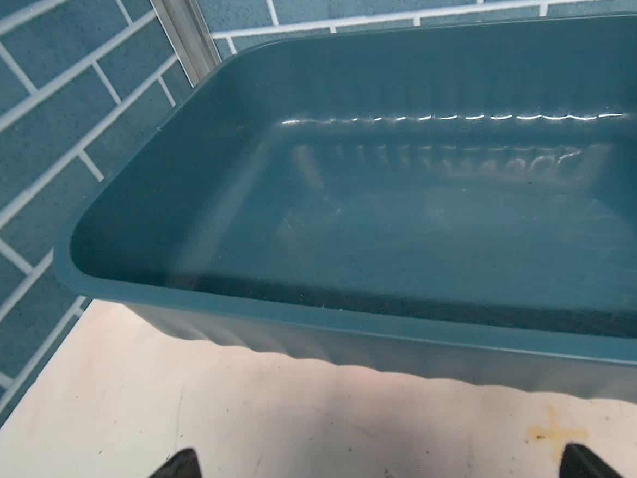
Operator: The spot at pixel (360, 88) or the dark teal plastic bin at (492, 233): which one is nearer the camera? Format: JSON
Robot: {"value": "dark teal plastic bin at (492, 233)"}
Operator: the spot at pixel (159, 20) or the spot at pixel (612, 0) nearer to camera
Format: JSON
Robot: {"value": "spot at pixel (612, 0)"}
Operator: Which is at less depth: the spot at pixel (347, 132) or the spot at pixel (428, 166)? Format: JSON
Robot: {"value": "spot at pixel (428, 166)"}
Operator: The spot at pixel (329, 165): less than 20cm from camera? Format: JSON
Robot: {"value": false}
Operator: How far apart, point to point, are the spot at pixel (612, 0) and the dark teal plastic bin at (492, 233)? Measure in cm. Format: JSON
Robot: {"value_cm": 28.1}
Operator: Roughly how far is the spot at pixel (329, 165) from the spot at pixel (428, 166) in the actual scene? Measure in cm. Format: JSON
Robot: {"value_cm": 8.2}
